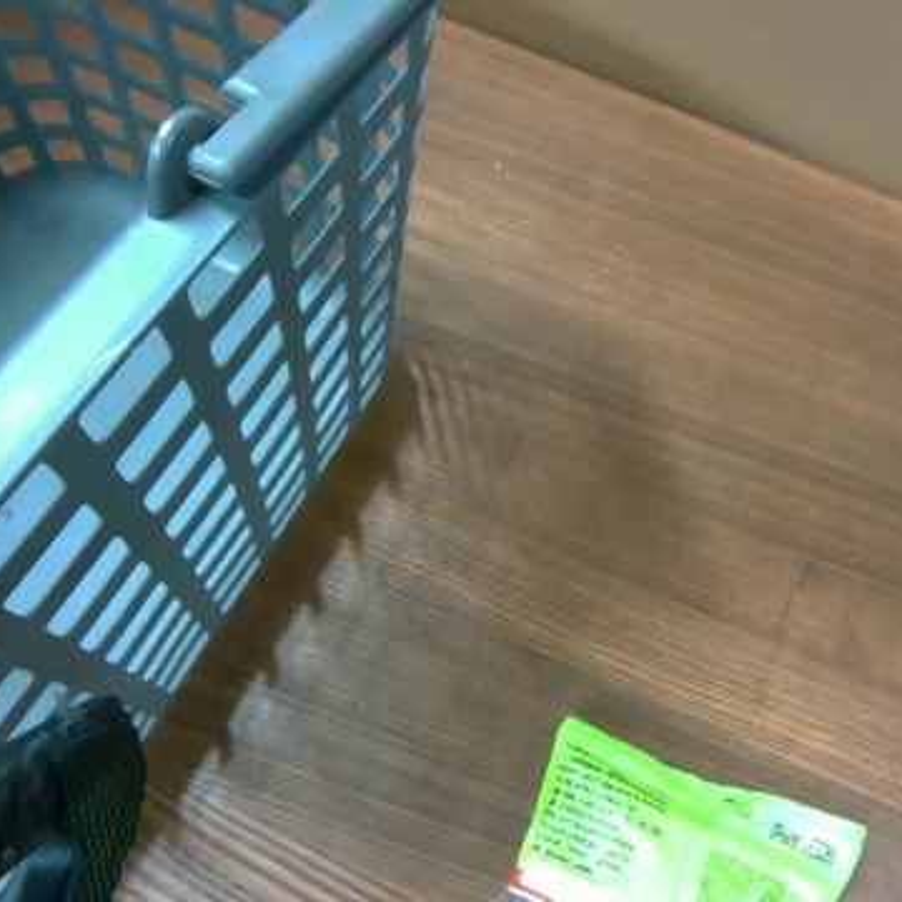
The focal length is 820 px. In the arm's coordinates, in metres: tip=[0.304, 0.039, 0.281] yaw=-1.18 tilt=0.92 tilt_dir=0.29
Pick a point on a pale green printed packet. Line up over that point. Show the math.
Pale green printed packet: pixel (645, 835)
Spot straight below the gripper: (461, 824)
Gap right in the image: about 0.076 m
Gap up in the image: about -0.004 m
Image right, in the arm's axes = (cos(yaw), sin(yaw)) = (cos(-1.18), sin(-1.18)) = (0.381, -0.925)
Image up, in the arm's axes = (-sin(yaw), cos(yaw)) = (0.925, 0.381)
Move = gap right * image right + gap up * image up = 0.076 * (0.381, -0.925) + (-0.004) * (0.925, 0.381) = (0.025, -0.072) m
New position = tip + move = (0.304, 0.039) + (0.025, -0.072) = (0.329, -0.033) m
Length of the move = sqrt(0.025^2 + (-0.072)^2) = 0.076 m
Lined up before moving (within 0.02 m)? 0.076 >= 0.02, so no
